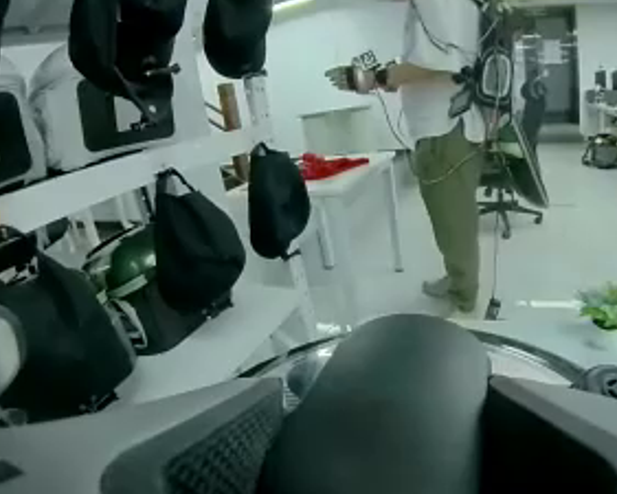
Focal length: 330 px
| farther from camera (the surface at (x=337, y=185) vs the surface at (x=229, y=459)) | The surface at (x=337, y=185) |
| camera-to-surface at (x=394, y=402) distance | 0.10 m |
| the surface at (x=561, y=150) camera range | 3.97 m |
